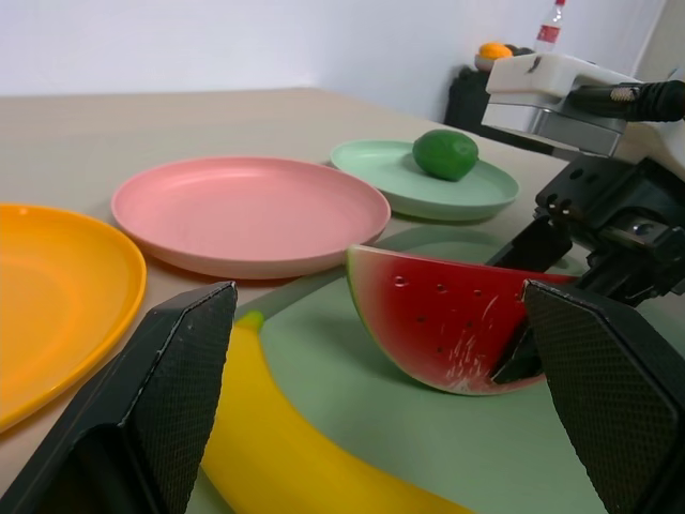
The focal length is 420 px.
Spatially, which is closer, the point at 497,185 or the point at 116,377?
the point at 116,377

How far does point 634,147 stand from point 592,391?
11.9 centimetres

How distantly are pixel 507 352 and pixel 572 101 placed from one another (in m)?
0.10

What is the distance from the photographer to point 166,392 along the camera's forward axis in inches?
2.54

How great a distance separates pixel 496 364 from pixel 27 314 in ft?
0.76

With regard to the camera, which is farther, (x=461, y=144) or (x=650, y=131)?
(x=461, y=144)

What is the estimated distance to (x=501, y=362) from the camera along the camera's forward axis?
188 millimetres

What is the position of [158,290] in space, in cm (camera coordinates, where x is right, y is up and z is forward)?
(-10.4, -1.8, 23.9)

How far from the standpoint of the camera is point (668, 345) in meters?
0.07

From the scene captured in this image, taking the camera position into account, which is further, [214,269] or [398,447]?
[214,269]

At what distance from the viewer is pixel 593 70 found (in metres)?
0.14

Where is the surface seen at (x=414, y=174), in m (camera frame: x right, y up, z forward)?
(0.082, 0.097, 0.481)

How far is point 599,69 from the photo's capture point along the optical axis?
0.14m

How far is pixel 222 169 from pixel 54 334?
0.23 m

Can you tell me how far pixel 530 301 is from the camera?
10.1 centimetres

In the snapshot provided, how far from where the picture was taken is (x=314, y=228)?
33.8 cm

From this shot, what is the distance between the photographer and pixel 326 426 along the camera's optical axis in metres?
0.18

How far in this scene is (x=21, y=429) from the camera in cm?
16.0

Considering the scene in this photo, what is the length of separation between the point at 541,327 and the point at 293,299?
17.6cm

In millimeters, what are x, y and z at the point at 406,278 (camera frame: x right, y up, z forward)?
(26, -8, 176)

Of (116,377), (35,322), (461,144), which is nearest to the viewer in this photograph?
(116,377)

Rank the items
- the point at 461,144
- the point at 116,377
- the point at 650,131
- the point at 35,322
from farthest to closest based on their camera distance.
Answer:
1. the point at 461,144
2. the point at 35,322
3. the point at 650,131
4. the point at 116,377

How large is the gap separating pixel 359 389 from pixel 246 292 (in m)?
0.09
